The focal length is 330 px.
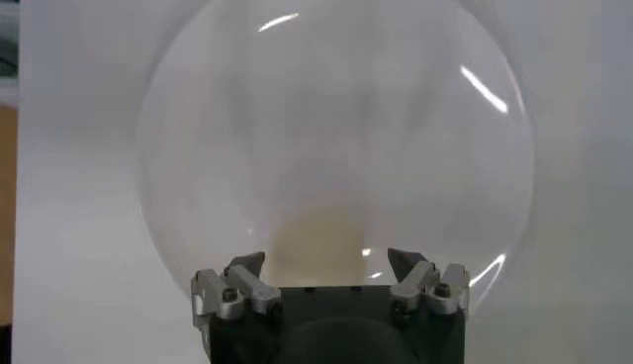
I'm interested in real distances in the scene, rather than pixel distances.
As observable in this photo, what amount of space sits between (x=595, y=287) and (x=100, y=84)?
47.5cm

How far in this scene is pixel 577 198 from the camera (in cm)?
29.7

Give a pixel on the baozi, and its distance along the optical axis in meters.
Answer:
[321, 247], 0.278 meters

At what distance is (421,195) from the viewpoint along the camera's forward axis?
0.28 m

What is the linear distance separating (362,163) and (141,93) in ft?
0.64

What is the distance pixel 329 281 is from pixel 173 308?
13.4 cm

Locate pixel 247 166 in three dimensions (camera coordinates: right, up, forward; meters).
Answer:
(-0.059, 0.018, 0.271)

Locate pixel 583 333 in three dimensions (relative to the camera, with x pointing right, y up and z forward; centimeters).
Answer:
(24.6, -13.6, 30.0)

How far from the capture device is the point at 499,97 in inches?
10.85

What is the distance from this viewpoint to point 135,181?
0.887ft

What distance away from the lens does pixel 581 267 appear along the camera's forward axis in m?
0.30

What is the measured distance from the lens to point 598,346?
0.30 meters

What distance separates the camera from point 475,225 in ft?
0.93

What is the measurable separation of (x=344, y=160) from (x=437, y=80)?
4.15 inches

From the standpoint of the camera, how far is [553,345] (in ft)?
0.98
